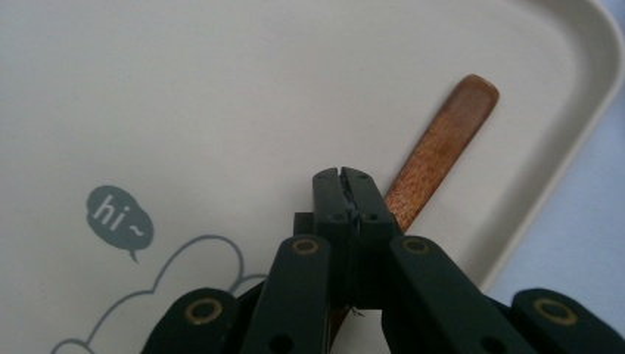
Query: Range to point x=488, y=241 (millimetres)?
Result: Approx. 110 millimetres
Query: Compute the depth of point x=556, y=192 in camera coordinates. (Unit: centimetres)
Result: Approx. 11.9 centimetres
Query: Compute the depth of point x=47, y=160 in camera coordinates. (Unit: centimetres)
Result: Approx. 13.1 centimetres
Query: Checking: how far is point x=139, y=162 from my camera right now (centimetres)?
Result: Approx. 12.8 centimetres
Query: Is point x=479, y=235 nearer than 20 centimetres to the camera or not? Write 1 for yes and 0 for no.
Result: 1
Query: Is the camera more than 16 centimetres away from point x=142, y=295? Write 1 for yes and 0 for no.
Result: 0
